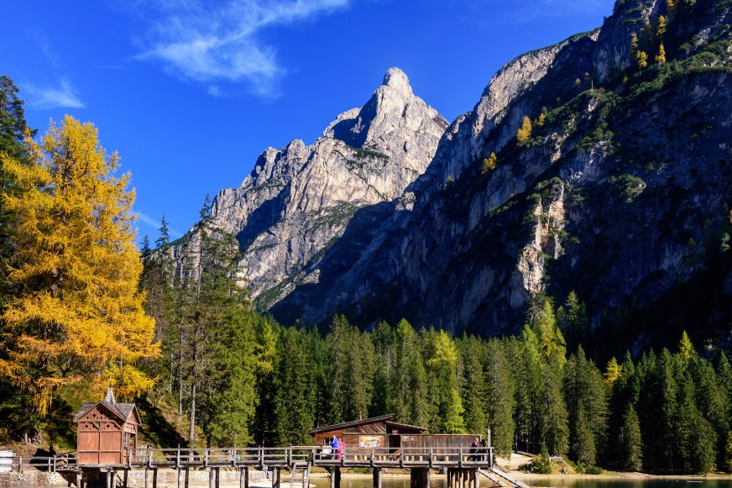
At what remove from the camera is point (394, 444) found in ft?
164

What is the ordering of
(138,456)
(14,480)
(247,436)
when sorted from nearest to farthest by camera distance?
(14,480) → (138,456) → (247,436)

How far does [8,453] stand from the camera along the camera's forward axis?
35.0 m

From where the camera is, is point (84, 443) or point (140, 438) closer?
point (84, 443)

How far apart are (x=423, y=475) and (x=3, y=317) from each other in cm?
3125

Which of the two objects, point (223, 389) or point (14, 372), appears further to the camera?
point (223, 389)

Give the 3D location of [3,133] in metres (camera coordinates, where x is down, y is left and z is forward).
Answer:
(-9.33, 30.80, 52.78)

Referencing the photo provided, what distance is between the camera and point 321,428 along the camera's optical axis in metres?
50.3

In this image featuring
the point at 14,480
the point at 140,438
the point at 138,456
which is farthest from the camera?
the point at 140,438

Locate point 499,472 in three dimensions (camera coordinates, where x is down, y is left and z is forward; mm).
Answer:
(17258, -9972, 48102)

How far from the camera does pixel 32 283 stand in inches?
1553

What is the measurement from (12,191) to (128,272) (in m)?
9.63

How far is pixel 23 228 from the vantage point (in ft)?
124

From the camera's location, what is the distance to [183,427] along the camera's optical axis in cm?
6229

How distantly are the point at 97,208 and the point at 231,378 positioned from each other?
24.4 meters

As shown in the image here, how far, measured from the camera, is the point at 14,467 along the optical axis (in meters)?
35.3

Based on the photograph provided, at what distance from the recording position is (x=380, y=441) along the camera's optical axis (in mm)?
49628

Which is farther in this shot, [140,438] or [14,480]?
[140,438]

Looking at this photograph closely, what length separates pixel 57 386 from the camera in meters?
38.8

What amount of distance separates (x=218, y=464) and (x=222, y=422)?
54.4ft

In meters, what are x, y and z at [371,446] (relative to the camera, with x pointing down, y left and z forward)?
(15.90, -0.39, 49.47)

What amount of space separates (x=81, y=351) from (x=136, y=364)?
2166cm

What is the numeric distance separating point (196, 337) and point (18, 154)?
21347 millimetres
